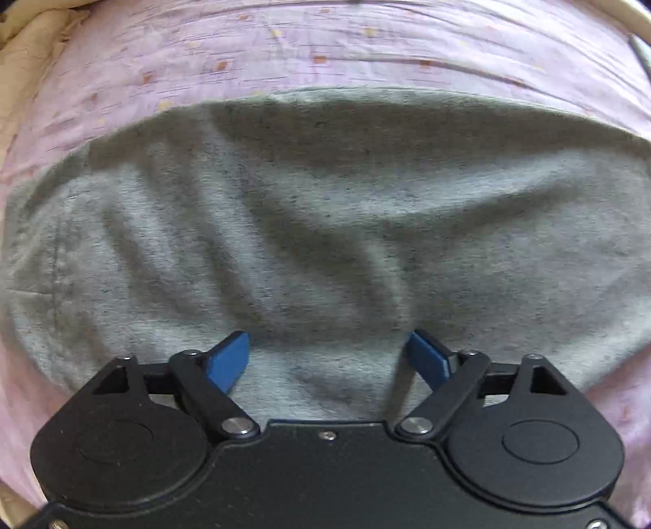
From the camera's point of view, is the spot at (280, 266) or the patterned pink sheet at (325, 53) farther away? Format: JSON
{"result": "patterned pink sheet at (325, 53)"}
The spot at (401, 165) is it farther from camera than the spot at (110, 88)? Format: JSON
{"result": false}
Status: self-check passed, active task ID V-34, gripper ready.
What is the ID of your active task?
My active task ID is V-34.
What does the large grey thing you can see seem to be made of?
It seems to be made of soft woven or knitted fabric.
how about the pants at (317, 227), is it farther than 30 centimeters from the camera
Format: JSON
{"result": false}
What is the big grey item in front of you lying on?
A pink patterned sheet.
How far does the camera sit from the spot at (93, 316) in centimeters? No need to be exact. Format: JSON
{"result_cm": 14}
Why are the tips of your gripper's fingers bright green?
They're blue, not green.
